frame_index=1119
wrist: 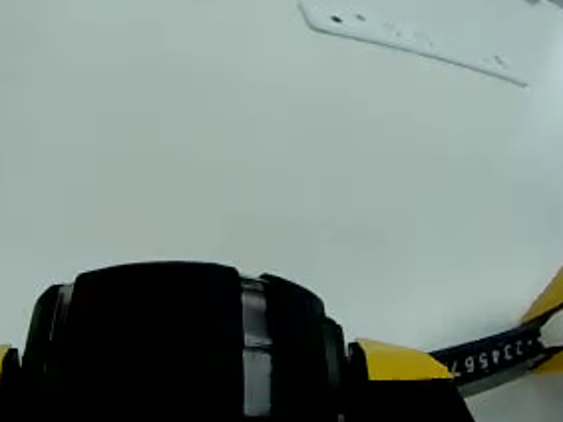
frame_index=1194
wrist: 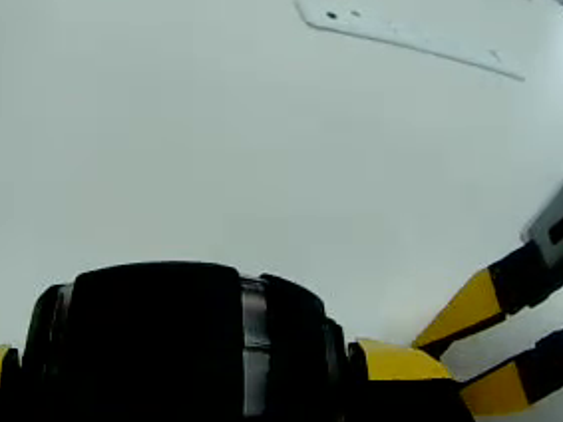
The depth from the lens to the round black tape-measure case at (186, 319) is 7.6 centimeters.
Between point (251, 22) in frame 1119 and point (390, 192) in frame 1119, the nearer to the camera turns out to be point (390, 192) in frame 1119.
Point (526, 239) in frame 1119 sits 26.3 centimeters from the camera.
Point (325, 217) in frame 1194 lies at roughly 21.6 centimeters from the camera.
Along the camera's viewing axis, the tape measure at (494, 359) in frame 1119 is 17.8 centimeters out.
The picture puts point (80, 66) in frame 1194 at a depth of 22.2 centimeters.
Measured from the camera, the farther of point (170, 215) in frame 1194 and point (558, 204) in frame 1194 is point (170, 215) in frame 1194.
